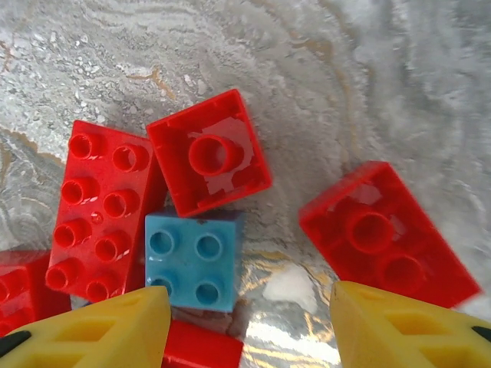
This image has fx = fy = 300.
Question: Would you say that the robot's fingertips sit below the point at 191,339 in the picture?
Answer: no

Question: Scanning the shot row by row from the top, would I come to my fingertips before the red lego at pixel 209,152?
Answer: no

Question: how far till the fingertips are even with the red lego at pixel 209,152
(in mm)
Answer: 25 mm

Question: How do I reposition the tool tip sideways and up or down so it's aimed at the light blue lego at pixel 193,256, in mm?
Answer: 19 mm to the left, 7 mm up

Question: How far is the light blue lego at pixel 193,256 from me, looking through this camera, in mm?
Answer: 101 mm

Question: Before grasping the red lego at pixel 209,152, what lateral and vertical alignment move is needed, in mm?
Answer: 13 mm to the left, 39 mm up

